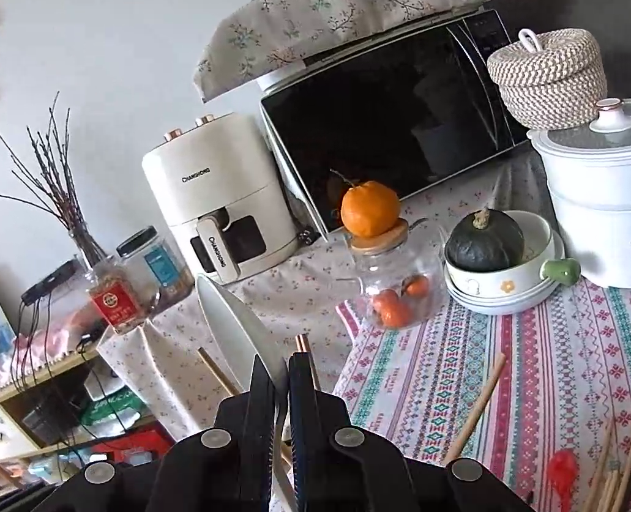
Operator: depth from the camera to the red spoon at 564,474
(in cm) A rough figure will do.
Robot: 22 cm
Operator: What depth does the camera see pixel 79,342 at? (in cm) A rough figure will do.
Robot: 74 cm
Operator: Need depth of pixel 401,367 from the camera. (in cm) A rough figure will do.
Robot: 43 cm
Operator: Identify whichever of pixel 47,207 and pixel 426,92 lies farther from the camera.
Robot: Pixel 47,207
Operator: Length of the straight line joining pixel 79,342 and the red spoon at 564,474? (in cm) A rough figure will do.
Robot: 91 cm
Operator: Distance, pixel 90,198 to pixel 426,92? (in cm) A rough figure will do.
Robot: 82 cm
